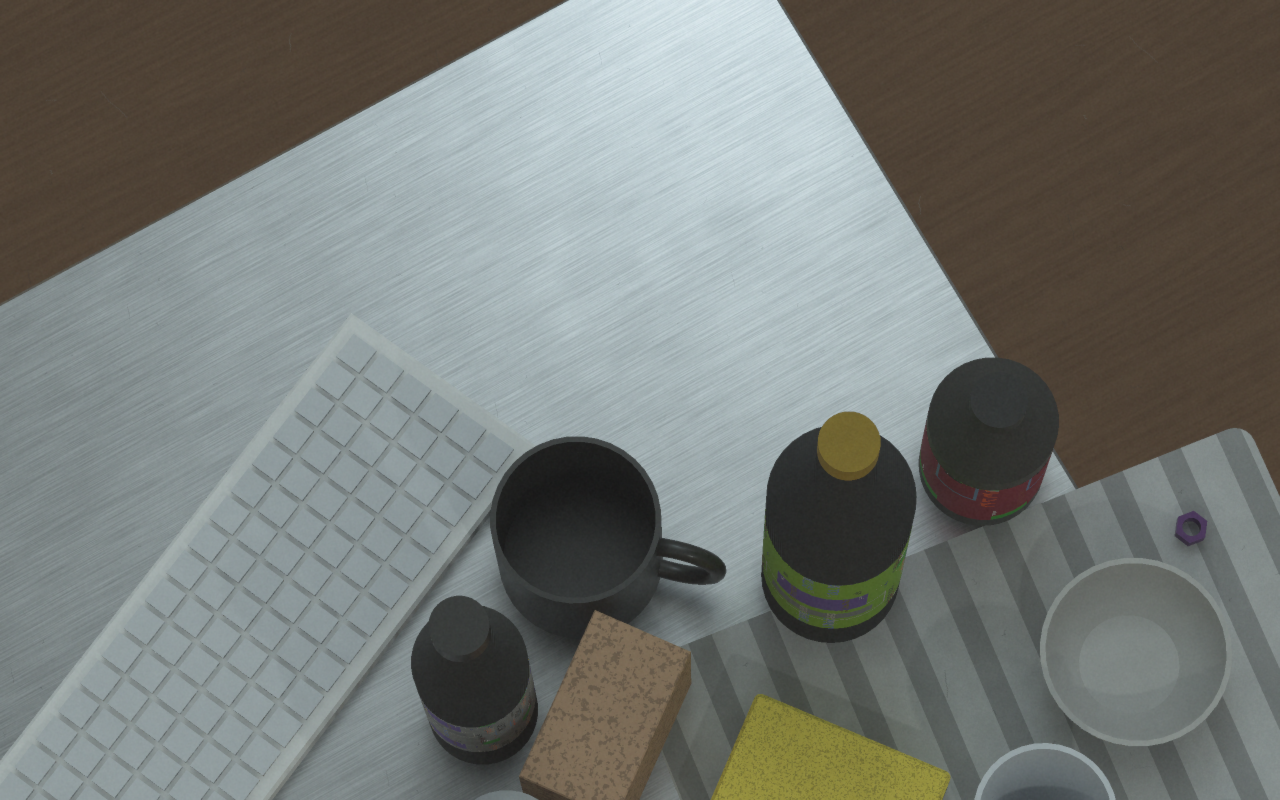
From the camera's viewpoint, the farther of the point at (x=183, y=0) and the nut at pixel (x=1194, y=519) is the point at (x=183, y=0).
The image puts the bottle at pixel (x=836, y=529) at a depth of 2.04 meters.
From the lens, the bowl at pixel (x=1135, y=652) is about 2.23 meters away.
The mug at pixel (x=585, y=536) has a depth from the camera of 2.26 meters.
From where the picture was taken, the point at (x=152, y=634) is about 2.23 meters away.
